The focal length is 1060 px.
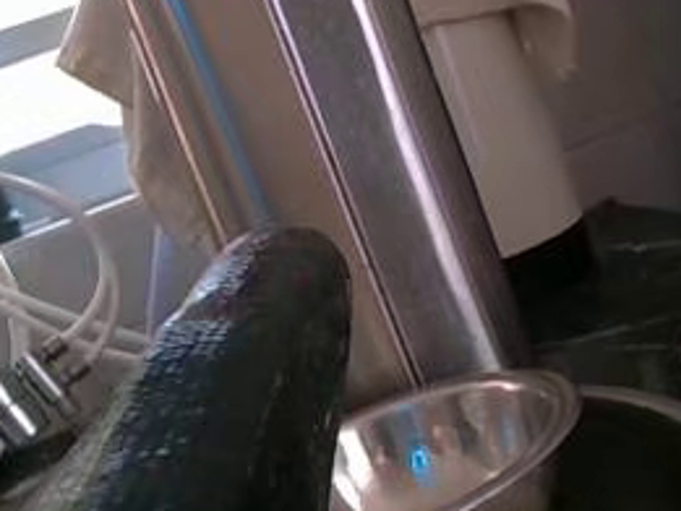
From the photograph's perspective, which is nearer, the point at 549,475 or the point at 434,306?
the point at 549,475

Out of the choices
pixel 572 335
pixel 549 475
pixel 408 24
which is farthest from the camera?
pixel 572 335

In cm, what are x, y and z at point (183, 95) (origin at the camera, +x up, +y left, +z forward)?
(6.3, 6.0, 41.4)

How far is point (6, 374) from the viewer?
0.53 metres

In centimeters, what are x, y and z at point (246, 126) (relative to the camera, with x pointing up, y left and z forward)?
(5.0, 3.5, 40.7)

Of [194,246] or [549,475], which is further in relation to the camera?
[194,246]

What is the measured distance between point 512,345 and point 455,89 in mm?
187

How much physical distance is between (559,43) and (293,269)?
0.51m

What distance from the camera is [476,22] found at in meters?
0.57

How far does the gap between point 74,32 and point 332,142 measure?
0.22 metres

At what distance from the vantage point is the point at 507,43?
0.58 metres

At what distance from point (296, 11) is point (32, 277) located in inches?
13.29

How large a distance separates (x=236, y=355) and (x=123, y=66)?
51.1cm

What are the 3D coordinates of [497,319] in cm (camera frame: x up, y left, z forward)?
(-2.6, -6.5, 43.1)

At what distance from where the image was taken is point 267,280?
86 mm

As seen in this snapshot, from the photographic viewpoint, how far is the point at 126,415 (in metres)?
0.07

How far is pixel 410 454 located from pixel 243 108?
0.15m

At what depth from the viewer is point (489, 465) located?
33.4cm

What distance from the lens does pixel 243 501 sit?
63mm

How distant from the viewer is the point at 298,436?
7.6 centimetres

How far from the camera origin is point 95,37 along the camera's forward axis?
0.56 m

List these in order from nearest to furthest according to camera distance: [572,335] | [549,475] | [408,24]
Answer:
[549,475] < [408,24] < [572,335]
